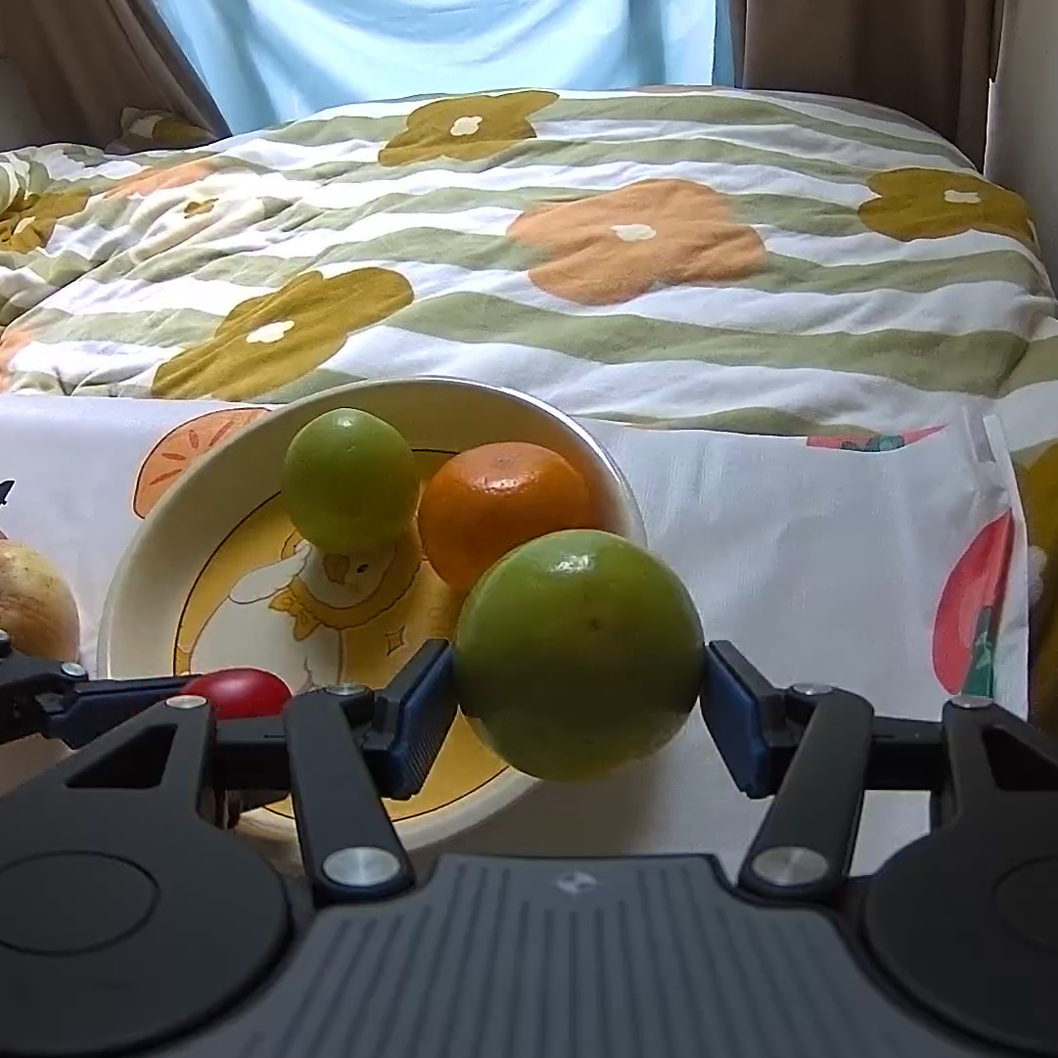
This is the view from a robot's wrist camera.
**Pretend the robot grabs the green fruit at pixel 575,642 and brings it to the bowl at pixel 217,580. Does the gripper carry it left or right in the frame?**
left

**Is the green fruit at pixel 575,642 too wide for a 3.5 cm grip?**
yep

